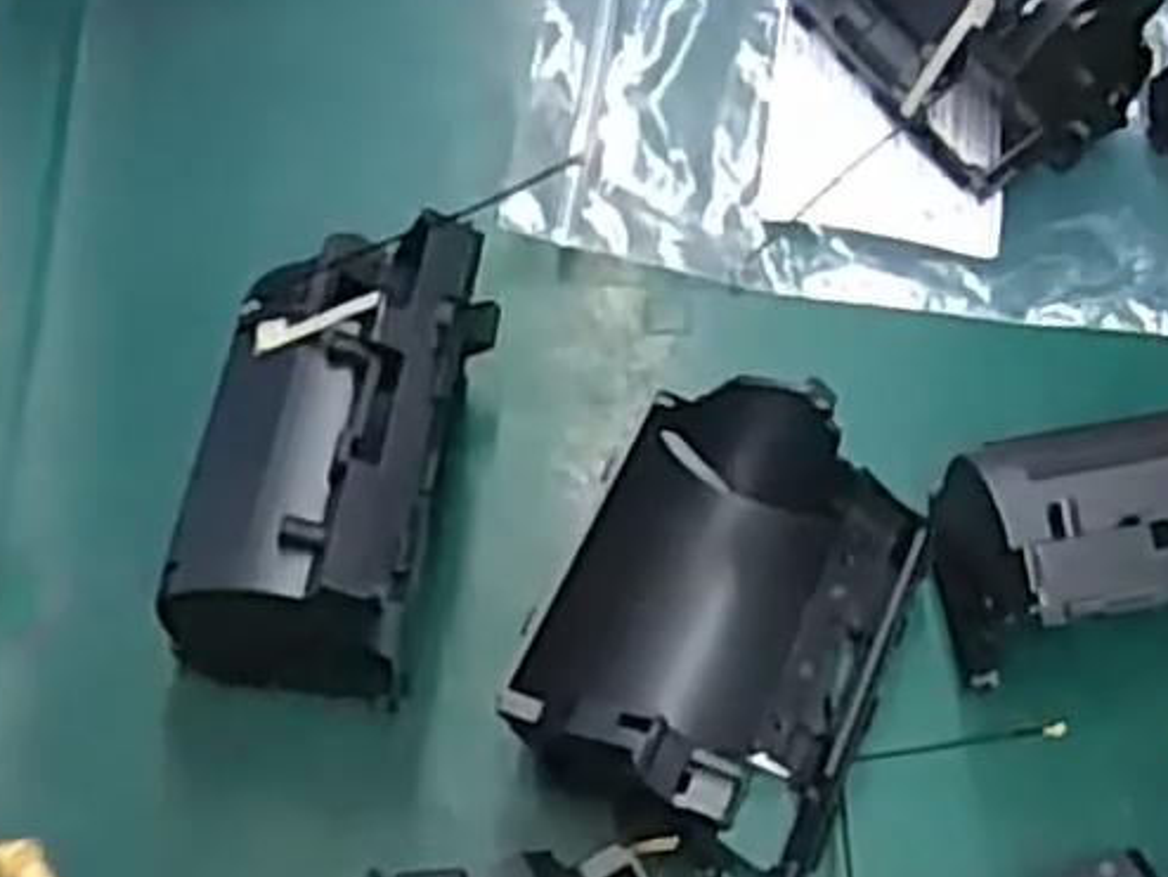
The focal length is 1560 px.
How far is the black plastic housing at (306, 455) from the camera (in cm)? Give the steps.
Opposite edges: (427, 210), (293, 693)
Physical span ~ 8.2 cm
Span in pixels = sqrt((427 - 293)**2 + (693 - 210)**2) = 501 px
Depth = focal length * physical span / span in pixels = 1560 * 8.2 / 501 = 25.5 cm
